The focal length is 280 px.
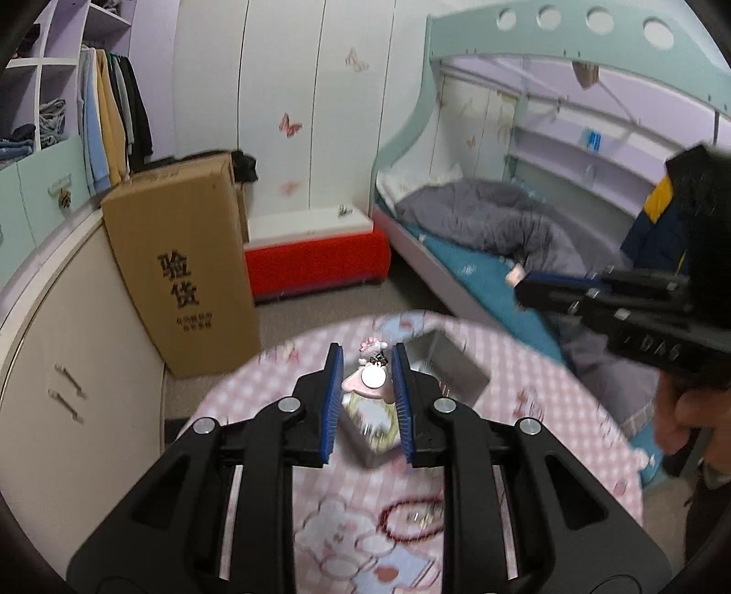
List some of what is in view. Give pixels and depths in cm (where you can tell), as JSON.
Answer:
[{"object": "tall cardboard box", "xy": [182, 268], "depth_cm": 75.8}, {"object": "metal jewelry box", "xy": [450, 365], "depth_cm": 30.9}, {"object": "red bead bracelet", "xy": [411, 520]}, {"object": "bunk bed", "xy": [454, 283], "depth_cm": 105.7}, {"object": "pink dish-shaped stand", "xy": [371, 381], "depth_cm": 11.7}, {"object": "pink checked cloth", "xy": [274, 379], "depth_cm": 31.0}]

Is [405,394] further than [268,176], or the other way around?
[268,176]

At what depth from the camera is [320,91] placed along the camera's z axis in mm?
1186

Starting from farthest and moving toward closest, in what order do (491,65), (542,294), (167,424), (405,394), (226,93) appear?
(491,65)
(226,93)
(167,424)
(542,294)
(405,394)

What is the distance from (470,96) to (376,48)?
27.82 inches

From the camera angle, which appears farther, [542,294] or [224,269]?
[224,269]

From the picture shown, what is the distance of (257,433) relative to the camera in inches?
2.61

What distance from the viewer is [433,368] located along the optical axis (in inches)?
13.33

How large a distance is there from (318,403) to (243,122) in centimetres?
146.5

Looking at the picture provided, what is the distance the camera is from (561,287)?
0.413 feet

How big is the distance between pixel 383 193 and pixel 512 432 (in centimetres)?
154.4

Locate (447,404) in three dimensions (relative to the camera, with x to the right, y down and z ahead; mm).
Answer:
(24, 37, 77)

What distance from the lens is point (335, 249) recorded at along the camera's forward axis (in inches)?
53.72

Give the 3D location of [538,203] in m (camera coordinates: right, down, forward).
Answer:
(0.961, -0.442, 1.329)

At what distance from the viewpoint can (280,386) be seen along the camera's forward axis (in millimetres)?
304

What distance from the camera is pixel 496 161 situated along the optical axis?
5.987 feet

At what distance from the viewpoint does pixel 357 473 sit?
229 mm

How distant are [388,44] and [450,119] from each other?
63.4 centimetres
